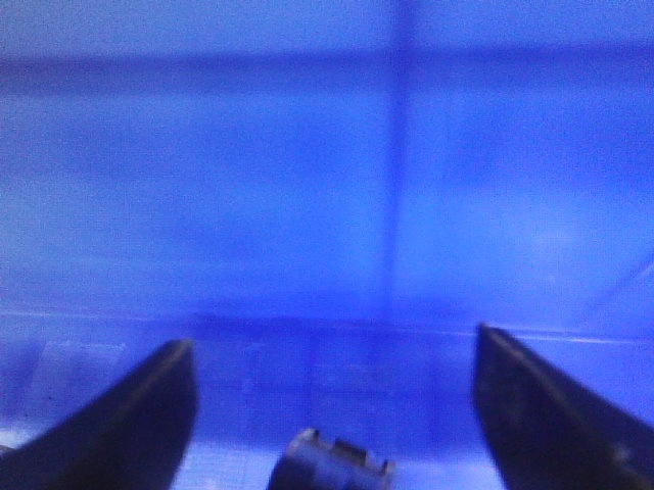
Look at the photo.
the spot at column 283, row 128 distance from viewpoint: 98 mm.
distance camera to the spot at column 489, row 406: 106 mm.
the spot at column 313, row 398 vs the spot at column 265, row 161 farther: The spot at column 313, row 398.
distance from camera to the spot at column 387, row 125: 96 mm.
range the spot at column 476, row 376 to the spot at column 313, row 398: 81 mm.
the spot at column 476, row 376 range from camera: 115 mm.
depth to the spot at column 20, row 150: 111 mm.
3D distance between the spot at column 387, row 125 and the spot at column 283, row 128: 20 mm.
